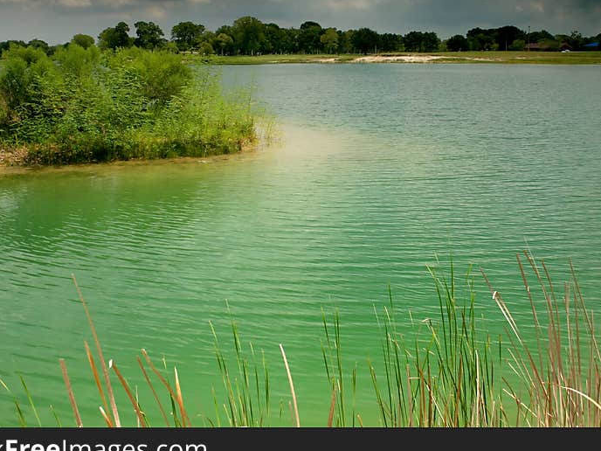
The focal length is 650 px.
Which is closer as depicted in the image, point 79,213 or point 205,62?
point 79,213

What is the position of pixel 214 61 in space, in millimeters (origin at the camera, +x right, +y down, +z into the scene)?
(-2804, -5340, 20924)

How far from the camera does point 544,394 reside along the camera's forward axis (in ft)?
9.32

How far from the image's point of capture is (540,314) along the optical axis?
6689 mm

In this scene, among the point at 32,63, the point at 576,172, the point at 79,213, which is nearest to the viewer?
the point at 79,213

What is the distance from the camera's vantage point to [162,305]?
7404 millimetres

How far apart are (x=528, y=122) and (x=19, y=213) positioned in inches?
745

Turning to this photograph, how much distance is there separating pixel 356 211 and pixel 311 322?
4827 millimetres

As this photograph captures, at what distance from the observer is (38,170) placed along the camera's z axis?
1622 centimetres

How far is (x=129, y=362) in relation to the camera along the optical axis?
20.0ft

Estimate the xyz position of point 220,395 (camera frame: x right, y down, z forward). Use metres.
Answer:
(-0.66, 1.41, 5.45)

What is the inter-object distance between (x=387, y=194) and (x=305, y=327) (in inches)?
252

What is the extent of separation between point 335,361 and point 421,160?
11.3m

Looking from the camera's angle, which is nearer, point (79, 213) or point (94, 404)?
point (94, 404)

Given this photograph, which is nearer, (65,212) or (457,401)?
(457,401)

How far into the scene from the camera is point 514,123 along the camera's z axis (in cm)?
2410

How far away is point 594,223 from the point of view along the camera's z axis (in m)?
10.2

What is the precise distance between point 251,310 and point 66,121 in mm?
11290

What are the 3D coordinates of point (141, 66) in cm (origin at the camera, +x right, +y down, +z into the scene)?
(-452, -449, 1824)

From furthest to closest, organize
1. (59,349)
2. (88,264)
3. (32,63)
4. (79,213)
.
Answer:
(32,63) → (79,213) → (88,264) → (59,349)

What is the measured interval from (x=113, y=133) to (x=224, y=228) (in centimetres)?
776

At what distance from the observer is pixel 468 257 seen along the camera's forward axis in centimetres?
853

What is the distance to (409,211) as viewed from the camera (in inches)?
440
